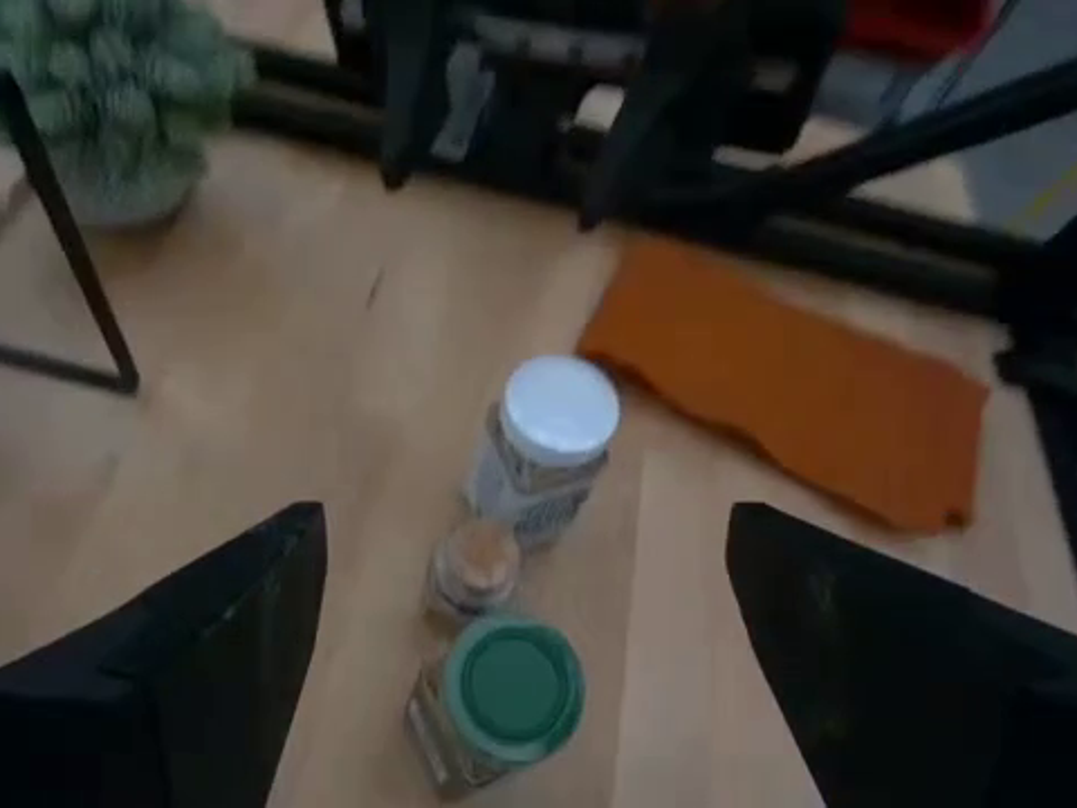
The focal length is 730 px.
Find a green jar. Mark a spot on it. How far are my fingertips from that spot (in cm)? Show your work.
Where the fingertips would meet: at (532, 538), depth ≈ 11.0 cm
Green jar: at (496, 696), depth ≈ 21.5 cm
Ahead = object depth − fingertip depth = 21.5 − 11.0 = 10.5 cm
Right of the fingertips ≈ -0.1 cm
Down from the fingertips ≈ 6.6 cm
Total distance = √(ahead² + right² + down²) = √(10.5² + (-0.1)² + 6.6²) = 12.4 cm
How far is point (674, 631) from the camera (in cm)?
34.0
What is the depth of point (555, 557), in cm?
35.3
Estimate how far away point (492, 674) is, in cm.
21.9
